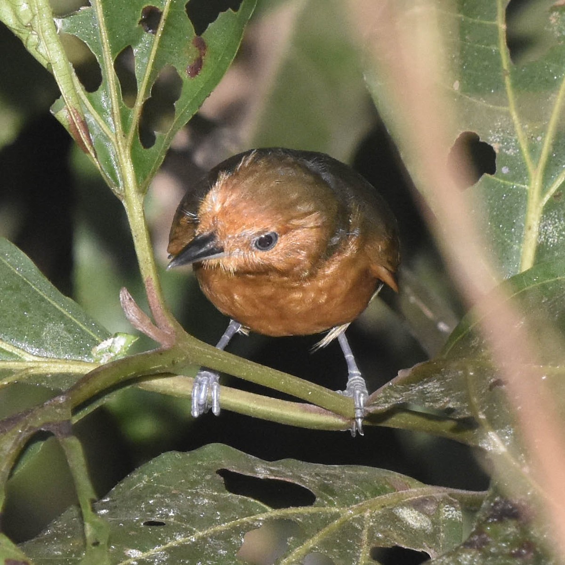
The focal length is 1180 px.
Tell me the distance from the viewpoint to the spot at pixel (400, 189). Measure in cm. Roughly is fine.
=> 33
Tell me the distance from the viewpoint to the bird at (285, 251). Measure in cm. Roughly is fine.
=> 26
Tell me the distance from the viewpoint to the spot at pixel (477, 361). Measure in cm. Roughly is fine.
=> 19
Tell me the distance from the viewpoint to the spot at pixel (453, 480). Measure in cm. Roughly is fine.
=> 27
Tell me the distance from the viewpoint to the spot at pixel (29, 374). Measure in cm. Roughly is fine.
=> 20
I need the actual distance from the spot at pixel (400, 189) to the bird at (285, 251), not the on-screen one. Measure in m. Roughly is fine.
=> 0.07
